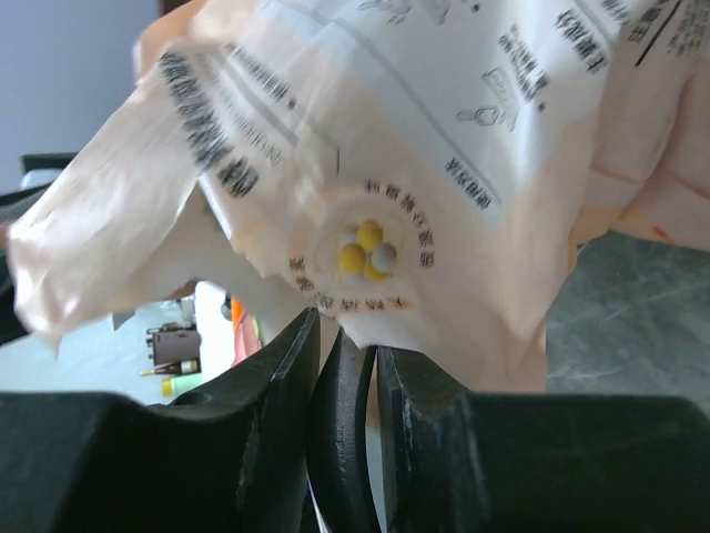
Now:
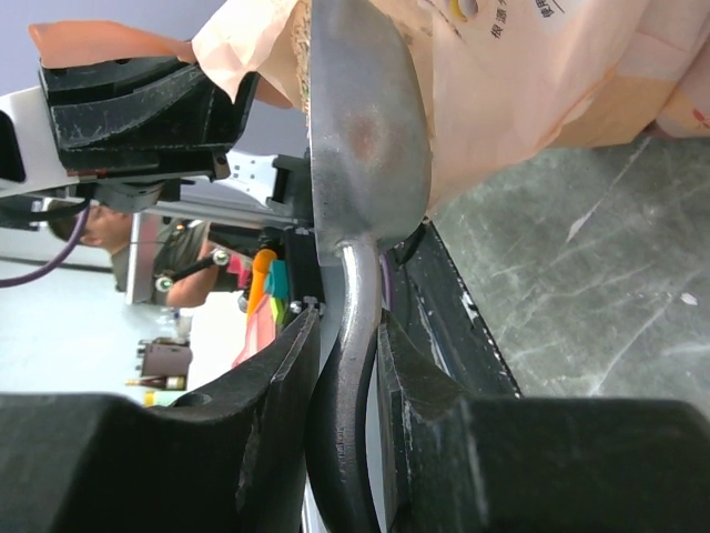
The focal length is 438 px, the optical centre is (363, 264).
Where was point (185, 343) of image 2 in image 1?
[192, 326]
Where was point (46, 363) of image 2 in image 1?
[60, 366]
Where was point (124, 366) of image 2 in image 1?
[137, 357]
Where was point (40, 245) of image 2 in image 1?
hidden
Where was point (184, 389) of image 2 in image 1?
[199, 372]
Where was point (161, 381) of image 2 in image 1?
[175, 367]
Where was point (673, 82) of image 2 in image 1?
[624, 206]
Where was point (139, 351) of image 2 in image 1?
[147, 341]
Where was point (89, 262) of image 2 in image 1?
hidden
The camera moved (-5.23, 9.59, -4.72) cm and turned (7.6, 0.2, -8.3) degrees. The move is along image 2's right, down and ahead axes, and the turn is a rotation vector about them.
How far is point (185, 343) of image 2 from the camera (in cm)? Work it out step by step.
In image 1: (192, 326)
Lens distortion: small
With the camera's turn undone = (192, 326) rotated by (-7.6, -0.2, 8.3) degrees = (174, 360)
Disparity in y = 360 − 343 = 17 px
Pixels from centre = 360 − 264 = 96 px
Depth = (focal length × move down − pixels from centre × move ahead) / disparity = (438 × 9.59 − 96 × (-4.72)) / 17 = (4200.42 − (-453.12)) / 17 = 4653.54 / 17 = 273.7 cm
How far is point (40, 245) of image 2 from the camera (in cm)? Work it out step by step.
In image 1: hidden, so can't triangulate
Depth ≈ 304.3 cm
